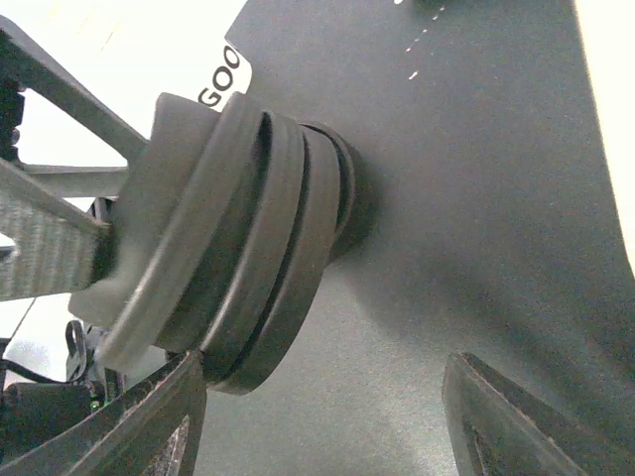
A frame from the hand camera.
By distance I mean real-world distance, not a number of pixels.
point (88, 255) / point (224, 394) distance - 17 centimetres.
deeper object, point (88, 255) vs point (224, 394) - Point (224, 394).
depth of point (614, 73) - 14 centimetres.
